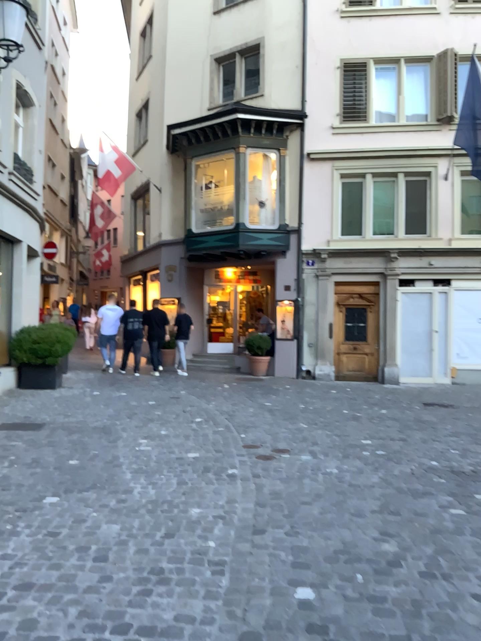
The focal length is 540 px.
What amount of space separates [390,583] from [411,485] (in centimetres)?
176

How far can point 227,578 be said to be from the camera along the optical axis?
272cm

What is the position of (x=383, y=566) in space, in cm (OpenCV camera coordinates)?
(76, 134, 287)

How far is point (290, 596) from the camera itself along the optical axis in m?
2.55

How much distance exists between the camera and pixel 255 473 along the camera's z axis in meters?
4.71

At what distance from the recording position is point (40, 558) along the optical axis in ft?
9.51

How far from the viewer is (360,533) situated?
10.9 feet

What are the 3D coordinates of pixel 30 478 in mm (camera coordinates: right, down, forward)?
(-1681, 1323, 4340)

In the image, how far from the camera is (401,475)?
4.61 metres

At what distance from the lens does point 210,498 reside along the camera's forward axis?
157 inches

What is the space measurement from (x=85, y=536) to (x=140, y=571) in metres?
0.59

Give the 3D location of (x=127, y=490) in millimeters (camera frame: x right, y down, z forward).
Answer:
(-845, 1341, 4090)

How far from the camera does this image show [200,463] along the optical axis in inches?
196

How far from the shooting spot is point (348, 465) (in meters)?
4.95
